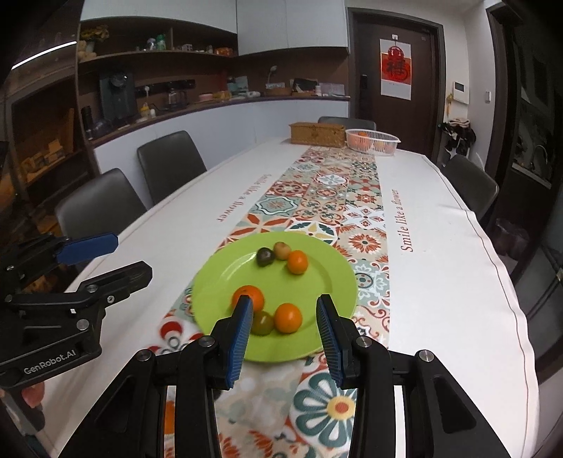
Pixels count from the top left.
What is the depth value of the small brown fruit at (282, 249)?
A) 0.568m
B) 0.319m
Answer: B
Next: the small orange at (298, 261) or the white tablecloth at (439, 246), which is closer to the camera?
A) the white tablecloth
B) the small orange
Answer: B
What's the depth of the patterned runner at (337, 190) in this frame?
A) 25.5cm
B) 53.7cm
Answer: B
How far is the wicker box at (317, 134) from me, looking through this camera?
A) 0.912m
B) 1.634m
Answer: A
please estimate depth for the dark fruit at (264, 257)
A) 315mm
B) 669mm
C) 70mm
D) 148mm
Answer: A
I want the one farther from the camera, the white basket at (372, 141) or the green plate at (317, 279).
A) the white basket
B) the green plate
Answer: A
